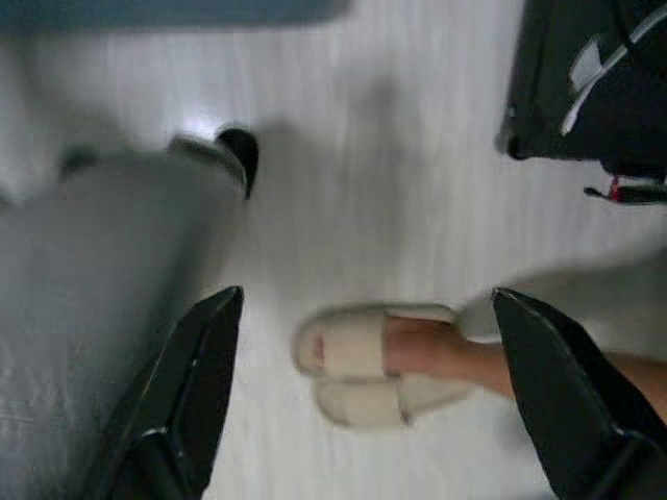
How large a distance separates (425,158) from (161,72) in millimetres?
360

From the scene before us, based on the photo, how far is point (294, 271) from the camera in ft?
2.066

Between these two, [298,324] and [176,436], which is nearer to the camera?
[176,436]

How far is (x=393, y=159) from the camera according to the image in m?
0.595

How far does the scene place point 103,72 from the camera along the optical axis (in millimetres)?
512

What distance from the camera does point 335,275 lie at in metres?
0.633

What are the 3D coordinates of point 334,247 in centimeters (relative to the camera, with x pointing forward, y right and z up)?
(62.3, 0.6, 0.1)

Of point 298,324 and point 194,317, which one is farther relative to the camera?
point 298,324

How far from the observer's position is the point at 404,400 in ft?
2.121

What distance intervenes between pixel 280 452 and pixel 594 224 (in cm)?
60.8

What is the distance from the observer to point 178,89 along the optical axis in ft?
1.740

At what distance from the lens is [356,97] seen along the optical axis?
0.568m

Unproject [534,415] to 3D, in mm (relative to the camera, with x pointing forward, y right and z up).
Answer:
(92, 44, -36)

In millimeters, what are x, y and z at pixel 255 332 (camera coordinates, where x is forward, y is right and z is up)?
(648, -112, -128)

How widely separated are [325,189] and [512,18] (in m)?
0.322

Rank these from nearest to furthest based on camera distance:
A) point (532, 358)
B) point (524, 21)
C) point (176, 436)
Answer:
point (176, 436) → point (532, 358) → point (524, 21)

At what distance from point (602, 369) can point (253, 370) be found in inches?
24.95

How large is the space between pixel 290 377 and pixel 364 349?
0.490 feet

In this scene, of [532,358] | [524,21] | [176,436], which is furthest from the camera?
[524,21]

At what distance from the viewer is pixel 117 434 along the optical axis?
0.213ft

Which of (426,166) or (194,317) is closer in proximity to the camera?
(194,317)

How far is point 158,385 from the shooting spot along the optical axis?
0.235 ft

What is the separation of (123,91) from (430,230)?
0.441 m
